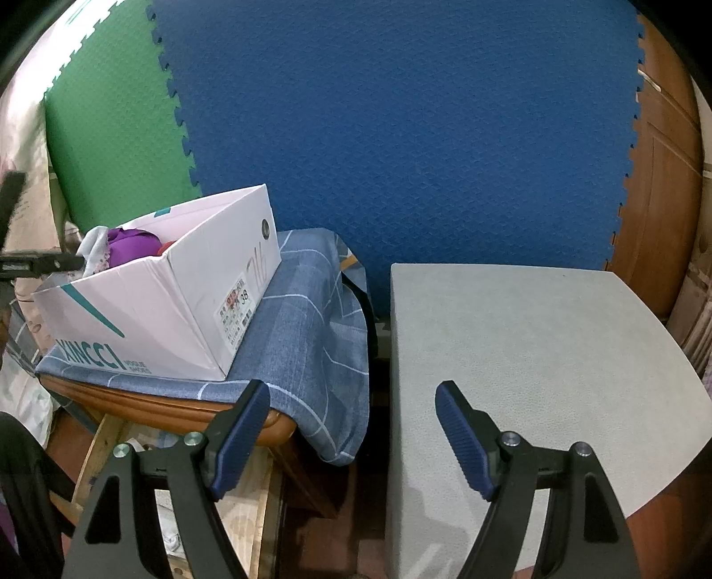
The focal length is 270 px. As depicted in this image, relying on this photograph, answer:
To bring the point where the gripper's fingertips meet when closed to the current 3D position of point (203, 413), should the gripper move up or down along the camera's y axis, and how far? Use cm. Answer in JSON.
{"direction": "down", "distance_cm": 4.6}

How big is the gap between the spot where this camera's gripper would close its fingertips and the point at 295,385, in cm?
9.9

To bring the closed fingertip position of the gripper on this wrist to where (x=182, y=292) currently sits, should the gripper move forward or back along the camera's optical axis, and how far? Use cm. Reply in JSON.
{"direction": "forward", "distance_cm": 3.0}

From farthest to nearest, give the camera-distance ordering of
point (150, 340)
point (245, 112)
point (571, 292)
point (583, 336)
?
point (245, 112), point (571, 292), point (583, 336), point (150, 340)

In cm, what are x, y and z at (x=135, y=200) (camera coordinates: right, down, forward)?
(-56.6, -28.3, 51.1)

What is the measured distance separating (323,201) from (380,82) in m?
0.255

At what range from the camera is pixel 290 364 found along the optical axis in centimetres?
22.5

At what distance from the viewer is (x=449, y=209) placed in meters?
0.476

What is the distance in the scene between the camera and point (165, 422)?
0.609 ft

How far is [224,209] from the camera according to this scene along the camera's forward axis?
0.220 metres

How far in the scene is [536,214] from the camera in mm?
446

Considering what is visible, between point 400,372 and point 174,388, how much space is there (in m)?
0.204

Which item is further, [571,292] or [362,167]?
[362,167]

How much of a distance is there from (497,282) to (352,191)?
305mm

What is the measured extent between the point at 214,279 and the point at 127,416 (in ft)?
0.573

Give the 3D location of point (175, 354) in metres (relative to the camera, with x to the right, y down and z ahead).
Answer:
(-0.140, 0.037, 0.185)

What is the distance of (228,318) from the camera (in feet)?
0.724

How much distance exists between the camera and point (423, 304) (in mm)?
326

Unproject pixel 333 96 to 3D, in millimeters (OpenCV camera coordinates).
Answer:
(-32, -366, 372)

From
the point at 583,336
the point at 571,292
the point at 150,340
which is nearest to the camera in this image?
the point at 150,340

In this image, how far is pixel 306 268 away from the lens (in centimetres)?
35.9

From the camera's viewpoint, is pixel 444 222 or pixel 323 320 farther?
pixel 444 222

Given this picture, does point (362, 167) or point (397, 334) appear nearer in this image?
point (397, 334)

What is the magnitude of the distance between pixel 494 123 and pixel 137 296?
22.09 inches

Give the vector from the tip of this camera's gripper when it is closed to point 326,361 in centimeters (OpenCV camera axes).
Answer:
(-2.9, 2.5, 17.6)

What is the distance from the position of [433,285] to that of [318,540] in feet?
1.883

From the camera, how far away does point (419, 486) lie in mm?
154
